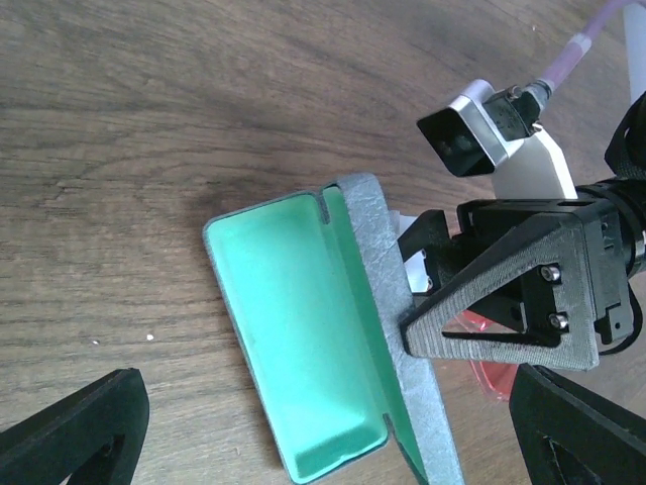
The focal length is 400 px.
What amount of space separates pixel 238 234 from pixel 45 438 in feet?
0.52

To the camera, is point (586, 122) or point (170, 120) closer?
point (170, 120)

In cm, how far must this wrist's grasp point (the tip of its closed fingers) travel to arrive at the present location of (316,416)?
14.4

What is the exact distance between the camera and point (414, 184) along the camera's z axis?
0.33 meters

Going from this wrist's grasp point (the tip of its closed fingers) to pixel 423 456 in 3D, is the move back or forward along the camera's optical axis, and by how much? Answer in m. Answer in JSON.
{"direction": "forward", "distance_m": 0.076}

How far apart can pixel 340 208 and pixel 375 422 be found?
5.49 inches

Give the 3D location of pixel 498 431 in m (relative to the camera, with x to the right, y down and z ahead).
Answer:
(0.159, 0.173, 0.364)

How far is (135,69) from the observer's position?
0.21 metres

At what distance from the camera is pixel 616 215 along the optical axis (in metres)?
0.16

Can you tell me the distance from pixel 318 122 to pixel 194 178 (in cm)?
9.9

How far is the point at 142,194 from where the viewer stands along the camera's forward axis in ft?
0.67

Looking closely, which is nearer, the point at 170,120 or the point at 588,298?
the point at 588,298

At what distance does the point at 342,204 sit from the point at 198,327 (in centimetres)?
11.1

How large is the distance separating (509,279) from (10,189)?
218 mm

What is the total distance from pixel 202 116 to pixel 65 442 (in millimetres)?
195

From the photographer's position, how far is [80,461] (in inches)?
2.80

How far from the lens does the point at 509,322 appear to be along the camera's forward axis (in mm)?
214

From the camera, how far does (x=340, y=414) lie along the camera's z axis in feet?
0.75

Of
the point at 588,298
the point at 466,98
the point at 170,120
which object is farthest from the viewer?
the point at 170,120

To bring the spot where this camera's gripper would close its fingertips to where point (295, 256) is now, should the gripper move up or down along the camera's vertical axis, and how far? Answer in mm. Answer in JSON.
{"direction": "up", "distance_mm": 29}

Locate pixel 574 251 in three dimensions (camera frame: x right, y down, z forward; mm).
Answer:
(97, 2, 154)

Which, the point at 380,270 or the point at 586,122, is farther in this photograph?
the point at 586,122

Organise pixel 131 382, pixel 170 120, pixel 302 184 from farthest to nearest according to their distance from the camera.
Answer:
pixel 302 184, pixel 170 120, pixel 131 382

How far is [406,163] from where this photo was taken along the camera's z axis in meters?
0.32

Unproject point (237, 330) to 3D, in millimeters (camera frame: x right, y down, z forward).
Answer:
(-48, 46, 213)

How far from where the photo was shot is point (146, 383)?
19.9 centimetres

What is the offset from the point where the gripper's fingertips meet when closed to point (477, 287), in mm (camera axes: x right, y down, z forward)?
(61, -18, 65)
